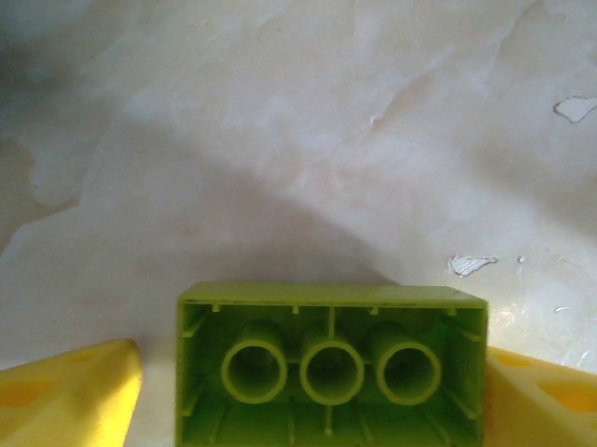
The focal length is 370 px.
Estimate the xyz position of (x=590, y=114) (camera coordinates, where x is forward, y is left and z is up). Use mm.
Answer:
(99, -81, 31)

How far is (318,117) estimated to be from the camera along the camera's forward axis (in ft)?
0.317

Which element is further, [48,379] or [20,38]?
[20,38]

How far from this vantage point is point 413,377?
0.081 metres

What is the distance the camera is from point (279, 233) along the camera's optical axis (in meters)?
0.096

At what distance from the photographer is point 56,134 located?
0.309 feet

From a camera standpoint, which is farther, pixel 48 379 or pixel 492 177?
pixel 492 177

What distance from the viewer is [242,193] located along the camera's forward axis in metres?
0.096

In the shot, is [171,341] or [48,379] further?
[171,341]

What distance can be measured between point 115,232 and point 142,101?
3.5 cm

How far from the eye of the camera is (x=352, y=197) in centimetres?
9.7

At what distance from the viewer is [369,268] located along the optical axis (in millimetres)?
97

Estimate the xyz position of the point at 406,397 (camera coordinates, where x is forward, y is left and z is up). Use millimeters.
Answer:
(77, -24, -36)

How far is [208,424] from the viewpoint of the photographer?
0.252 ft

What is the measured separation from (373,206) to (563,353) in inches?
2.59

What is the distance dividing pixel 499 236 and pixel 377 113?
0.047 metres

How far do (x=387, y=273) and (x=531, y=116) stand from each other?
2.27 inches
